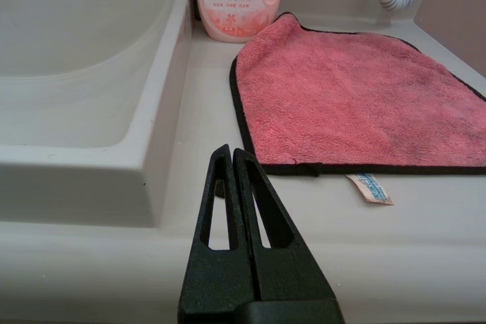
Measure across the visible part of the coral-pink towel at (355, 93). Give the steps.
Actual size ≈ 28.0 cm
Edges: (232, 93), (480, 93)
Apparent size = 480 - 232 = 248 px
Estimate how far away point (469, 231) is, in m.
0.204
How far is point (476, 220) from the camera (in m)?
0.210
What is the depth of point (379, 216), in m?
0.211
